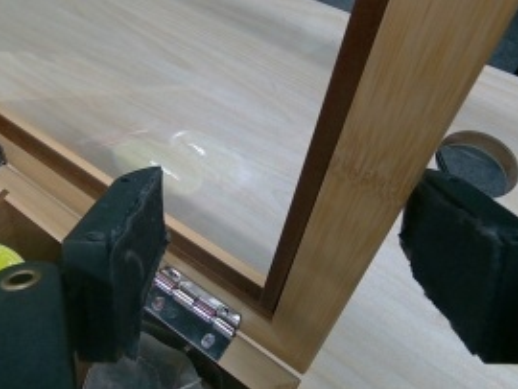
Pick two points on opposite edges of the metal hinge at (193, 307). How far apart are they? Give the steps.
Real span ≈ 1.8 cm
Opposite edges: (175, 333), (204, 292)
Span in the image = √((204 - 175)² + (333 - 292)²) = 50 px
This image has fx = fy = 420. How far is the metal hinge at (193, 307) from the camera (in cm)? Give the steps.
Depth = focal length · real span / span in the image = 420 · 1.8 / 50 = 15.1 cm
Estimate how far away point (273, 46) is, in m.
0.33
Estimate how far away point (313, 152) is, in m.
0.09
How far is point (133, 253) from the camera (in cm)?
7.8
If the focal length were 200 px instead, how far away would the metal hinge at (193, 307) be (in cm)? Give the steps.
Depth = focal length · real span / span in the image = 200 · 1.8 / 50 = 7.2 cm
